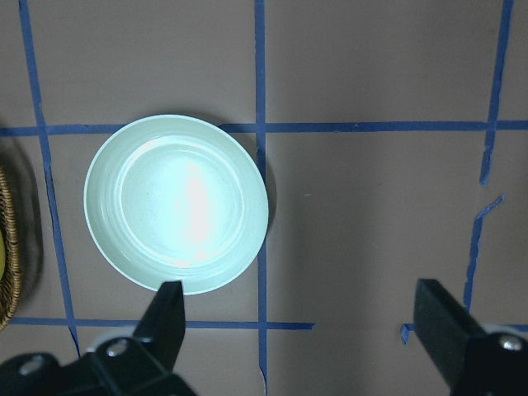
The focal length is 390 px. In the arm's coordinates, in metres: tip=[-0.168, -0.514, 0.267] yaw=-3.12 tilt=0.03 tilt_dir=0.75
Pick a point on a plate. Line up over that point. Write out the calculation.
Plate: pixel (176, 198)
Spot straight below the gripper: (292, 177)
Error right in the picture ≈ -0.126 m
Error up in the picture ≈ -0.021 m
Picture right, in the arm's axes = (cos(yaw), sin(yaw)) = (cos(-3.12), sin(-3.12)) = (-1.000, -0.022)
Picture up, in the arm's axes = (-sin(yaw), cos(yaw)) = (0.022, -1.000)
Move = error right * picture right + error up * picture up = -0.126 * (-1.000, -0.022) + (-0.021) * (0.022, -1.000) = (0.126, 0.024) m
Target = tip + move = (-0.168, -0.514) + (0.126, 0.024) = (-0.042, -0.490) m
Distance to move = sqrt(0.126^2 + 0.024^2) = 0.128 m
Lined up already (within 0.02 m)? 0.128 >= 0.02, so no
